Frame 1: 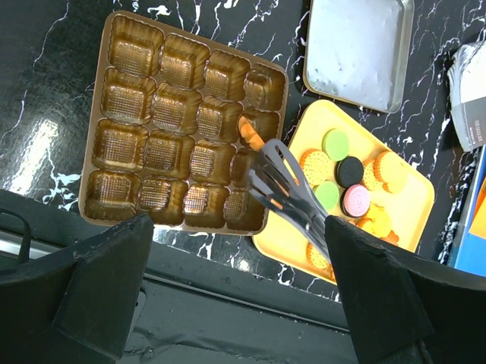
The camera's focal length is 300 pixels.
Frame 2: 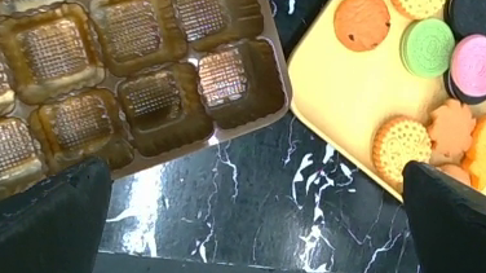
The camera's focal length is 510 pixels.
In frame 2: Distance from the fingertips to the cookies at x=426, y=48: 255mm.
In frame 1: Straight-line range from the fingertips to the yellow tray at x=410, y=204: 449mm.
